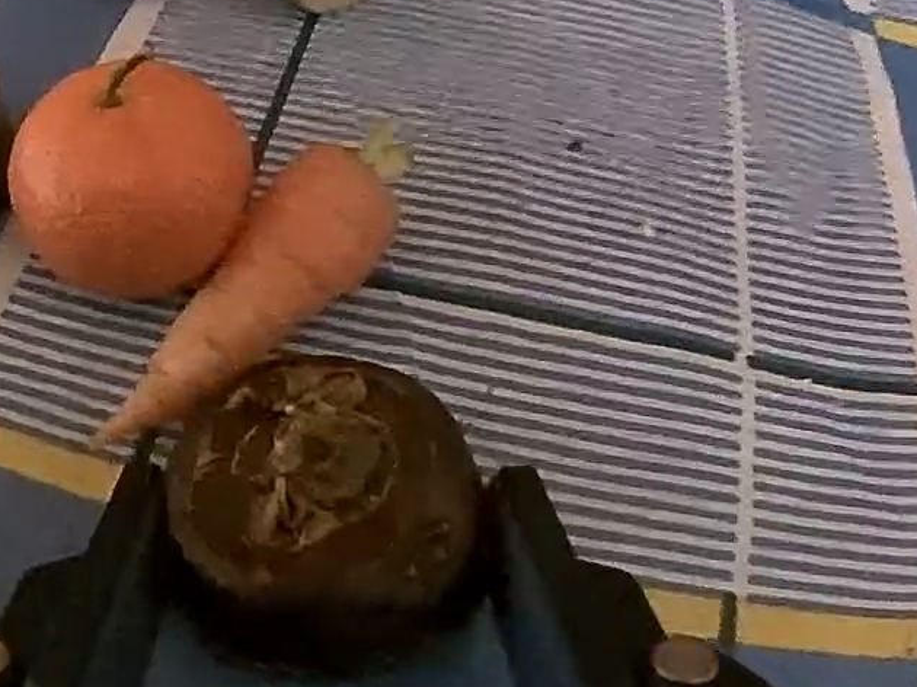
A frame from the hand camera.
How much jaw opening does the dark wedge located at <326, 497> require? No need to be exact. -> 4 centimeters
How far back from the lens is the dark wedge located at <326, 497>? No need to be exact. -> 10 centimeters
